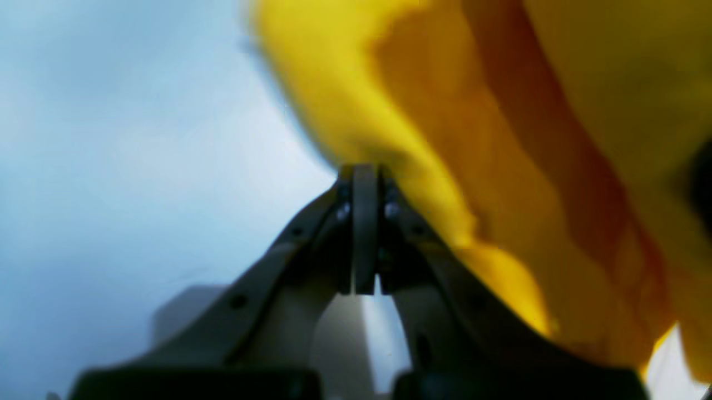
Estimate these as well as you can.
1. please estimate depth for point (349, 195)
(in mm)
102 millimeters.
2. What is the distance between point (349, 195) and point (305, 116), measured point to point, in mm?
44 millimeters.
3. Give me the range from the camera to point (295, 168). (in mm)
125 millimeters.
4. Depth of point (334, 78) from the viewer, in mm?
117 millimeters.
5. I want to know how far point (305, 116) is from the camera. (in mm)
124 millimeters.
